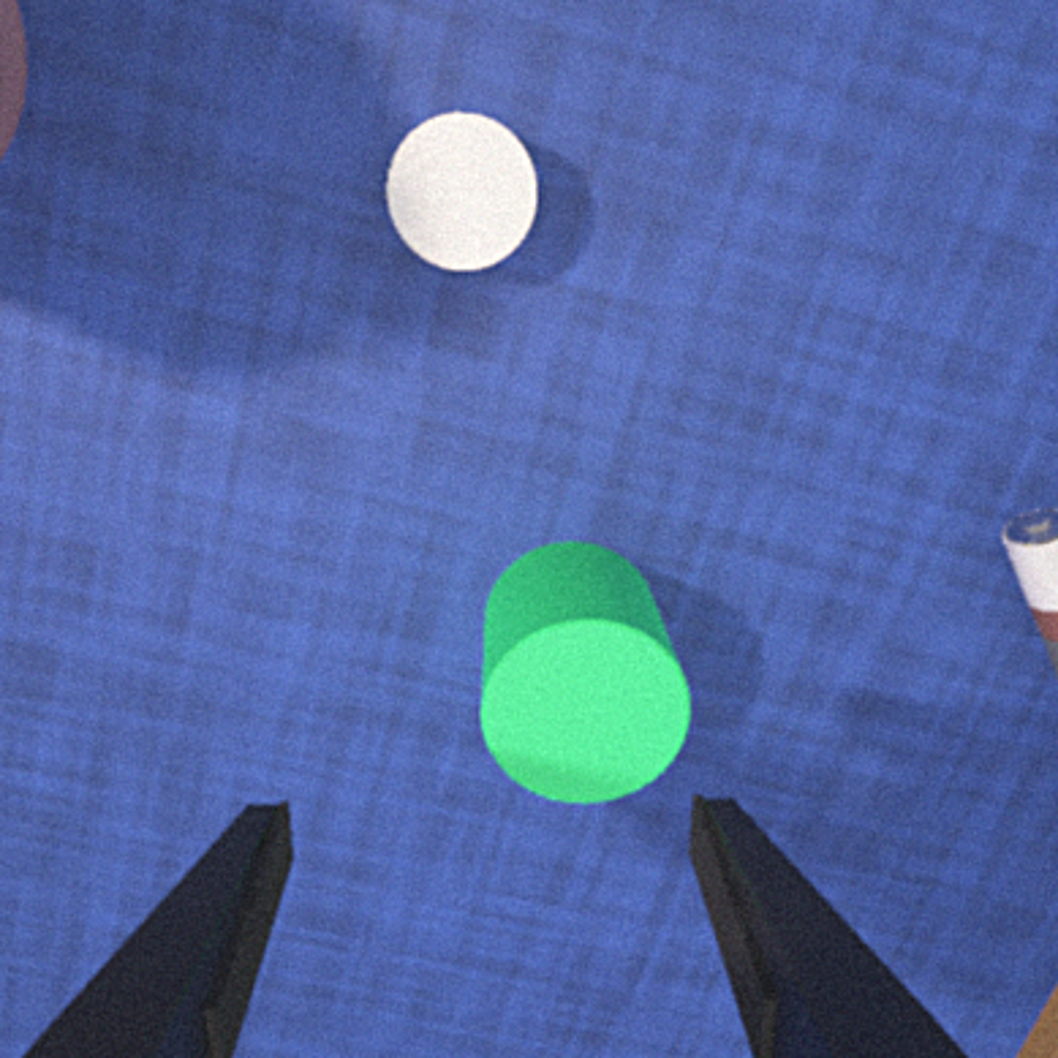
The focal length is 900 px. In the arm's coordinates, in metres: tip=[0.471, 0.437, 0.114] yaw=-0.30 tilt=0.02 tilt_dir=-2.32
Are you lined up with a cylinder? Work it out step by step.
Cylinder: at (580, 675)
Spot straight below the gripper: (493, 703)
Error right in the picture ~ 0.016 m
Error up in the picture ~ 0.006 m
Picture right, in the arm's axes = (cos(yaw), sin(yaw)) = (cos(-0.30), sin(-0.30)) = (0.955, -0.296)
Picture up, in the arm's axes = (-sin(yaw), cos(yaw)) = (0.296, 0.955)
Move = error right * picture right + error up * picture up = 0.016 * (0.955, -0.296) + 0.006 * (0.296, 0.955) = (0.017, 0.001) m
Goal = tip + move = (0.471, 0.437) + (0.017, 0.001) = (0.488, 0.438) m
Length of the move = sqrt(0.017**2 + 0.001**2) = 0.017 m
Lined up (within 0.02 m)? 0.017 < 0.02, so yes
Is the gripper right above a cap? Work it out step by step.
Cap: at (461, 191)
Spot straight below the gripper: (493, 703)
Error right in the picture ~ -0.006 m
Error up in the picture ~ 0.089 m
Picture right, in the arm's axes = (cos(yaw), sin(yaw)) = (cos(-0.30), sin(-0.30)) = (0.955, -0.296)
Picture up, in the arm's axes = (-sin(yaw), cos(yaw)) = (0.296, 0.955)
Move = error right * picture right + error up * picture up = -0.006 * (0.955, -0.296) + 0.089 * (0.296, 0.955) = (0.021, 0.087) m
Goal = tip + move = (0.471, 0.437) + (0.021, 0.087) = (0.492, 0.524) m
Length of the move = sqrt(0.021**2 + 0.087**2) = 0.089 m
Lined up (within 0.02 m)? 0.089 >= 0.02, so no
